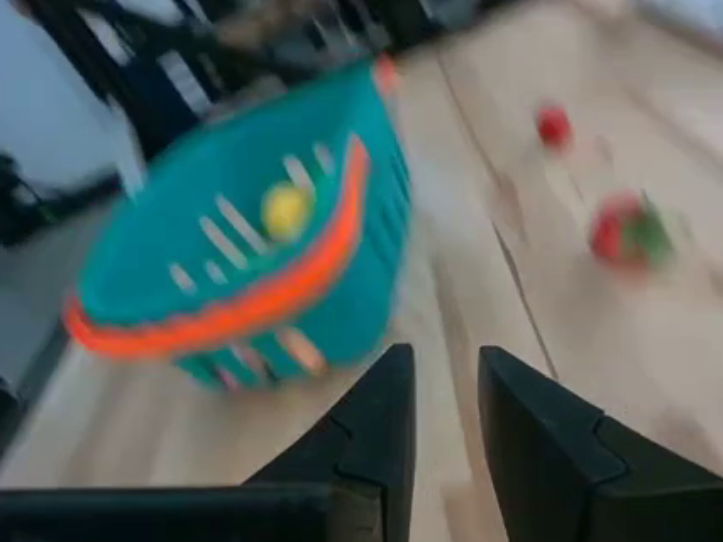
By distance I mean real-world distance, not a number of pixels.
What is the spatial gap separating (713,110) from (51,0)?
0.68 metres

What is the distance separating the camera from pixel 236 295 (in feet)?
0.79

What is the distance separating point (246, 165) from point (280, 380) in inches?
7.49

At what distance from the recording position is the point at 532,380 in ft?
0.28

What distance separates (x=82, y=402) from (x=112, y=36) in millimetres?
466

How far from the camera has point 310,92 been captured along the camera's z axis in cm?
40.7

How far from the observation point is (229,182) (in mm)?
440

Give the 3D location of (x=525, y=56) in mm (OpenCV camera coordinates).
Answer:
(159, -207, 521)

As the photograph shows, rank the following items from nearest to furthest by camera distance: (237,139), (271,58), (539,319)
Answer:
1. (539,319)
2. (237,139)
3. (271,58)

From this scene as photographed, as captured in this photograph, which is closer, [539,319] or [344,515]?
[344,515]

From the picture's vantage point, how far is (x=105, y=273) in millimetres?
339

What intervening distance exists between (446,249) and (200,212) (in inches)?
7.19

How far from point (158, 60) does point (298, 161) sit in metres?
0.39

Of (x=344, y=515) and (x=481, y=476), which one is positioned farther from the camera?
(x=481, y=476)

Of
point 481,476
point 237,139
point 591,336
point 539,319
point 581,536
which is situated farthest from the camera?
point 237,139

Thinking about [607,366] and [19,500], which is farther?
[607,366]

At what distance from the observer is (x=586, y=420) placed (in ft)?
0.23

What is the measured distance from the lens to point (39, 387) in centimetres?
45.4

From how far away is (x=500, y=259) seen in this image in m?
0.32

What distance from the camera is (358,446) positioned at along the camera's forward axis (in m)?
0.07

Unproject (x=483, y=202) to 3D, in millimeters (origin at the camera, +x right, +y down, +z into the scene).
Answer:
(82, -46, 366)

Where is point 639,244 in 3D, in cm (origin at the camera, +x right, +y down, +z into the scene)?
(13.1, -1.2, 25.1)

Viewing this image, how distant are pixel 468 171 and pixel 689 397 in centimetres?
24.3
